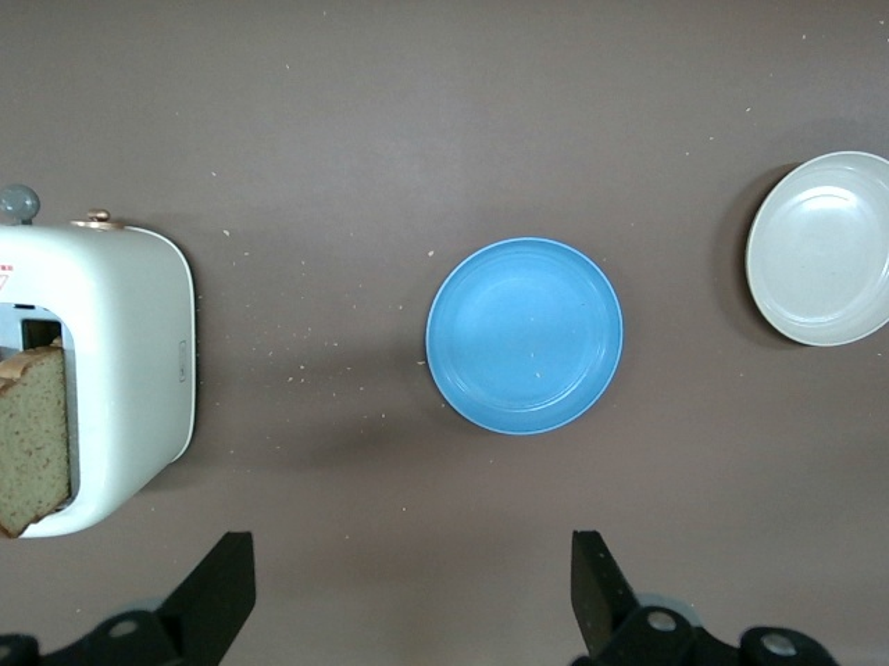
1. If the gripper wants to line up with the white toaster, which way should it move laterally?
left
2. Can you confirm whether the blue plate at 525,322 is to the right of the gripper? (Y/N)
Y
3. From the camera's perspective, does the bread slice sit right or left of the hand?
left
4. What is the depth of the white toaster relative to the blue plate at 525,322, as seen from the camera: closer or farther?
closer
5. In terms of distance from the camera, is the blue plate at 525,322 closer or farther than the bread slice?
farther
6. In the image, is the bread slice up or down from the blue plate at 525,322?
down
